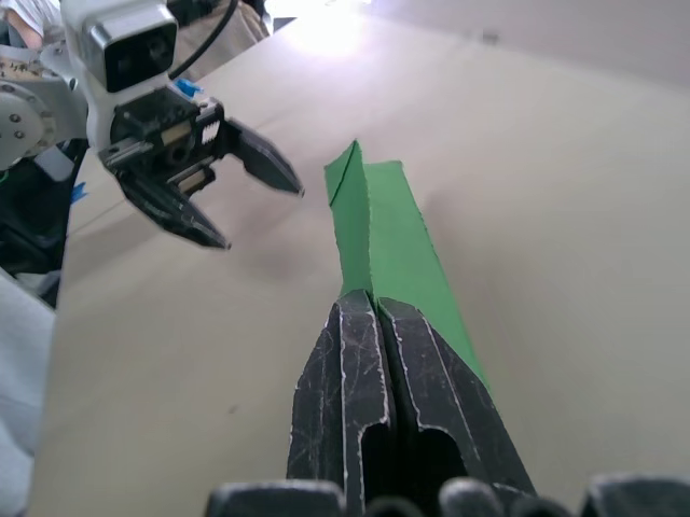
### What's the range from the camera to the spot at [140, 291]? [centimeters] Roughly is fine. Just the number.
30

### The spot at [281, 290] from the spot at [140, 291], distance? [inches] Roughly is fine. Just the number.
5

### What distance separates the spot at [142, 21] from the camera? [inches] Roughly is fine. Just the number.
8

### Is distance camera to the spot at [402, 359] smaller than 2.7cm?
no

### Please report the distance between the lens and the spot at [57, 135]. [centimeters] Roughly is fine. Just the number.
29

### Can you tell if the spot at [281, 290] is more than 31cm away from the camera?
no

